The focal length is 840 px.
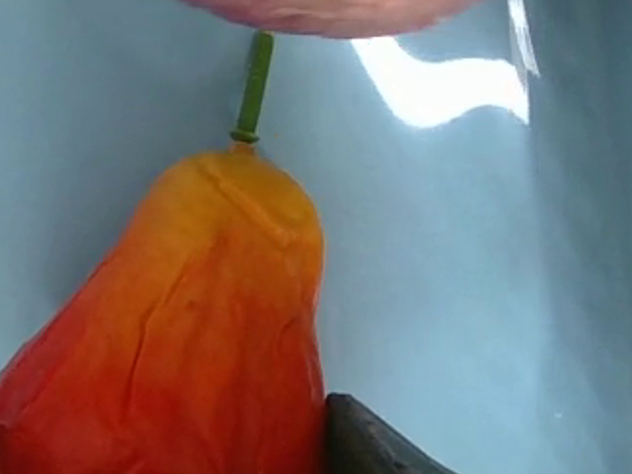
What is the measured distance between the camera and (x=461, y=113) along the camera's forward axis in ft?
0.53

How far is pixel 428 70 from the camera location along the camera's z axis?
0.518 ft

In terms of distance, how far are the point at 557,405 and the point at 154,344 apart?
9.0 centimetres

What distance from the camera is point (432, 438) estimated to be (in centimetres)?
17.5

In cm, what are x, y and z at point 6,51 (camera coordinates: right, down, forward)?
(-5.8, -3.5, 15.2)

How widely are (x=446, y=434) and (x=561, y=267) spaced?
4.0 centimetres

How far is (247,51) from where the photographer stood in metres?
0.15

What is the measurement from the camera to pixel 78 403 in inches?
4.60

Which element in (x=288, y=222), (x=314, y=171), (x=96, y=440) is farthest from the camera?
(x=314, y=171)

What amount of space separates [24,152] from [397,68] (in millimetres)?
71

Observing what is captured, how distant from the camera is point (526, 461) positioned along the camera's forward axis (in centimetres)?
17.6

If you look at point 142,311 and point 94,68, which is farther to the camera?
point 94,68

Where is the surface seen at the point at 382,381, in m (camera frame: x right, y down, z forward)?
(0.013, 0.029, 0.171)

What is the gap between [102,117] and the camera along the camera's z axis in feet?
0.51

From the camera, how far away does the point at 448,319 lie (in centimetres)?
16.9

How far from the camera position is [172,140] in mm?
158

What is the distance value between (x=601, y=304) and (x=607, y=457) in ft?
0.11

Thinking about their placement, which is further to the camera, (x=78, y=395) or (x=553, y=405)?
(x=553, y=405)

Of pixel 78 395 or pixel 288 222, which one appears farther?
pixel 288 222

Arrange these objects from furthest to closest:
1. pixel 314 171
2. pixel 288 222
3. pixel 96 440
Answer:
pixel 314 171 > pixel 288 222 > pixel 96 440

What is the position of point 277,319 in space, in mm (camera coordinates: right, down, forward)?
(-6, 13, 131)

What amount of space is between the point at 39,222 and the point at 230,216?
0.05m

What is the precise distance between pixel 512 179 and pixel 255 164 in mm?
49
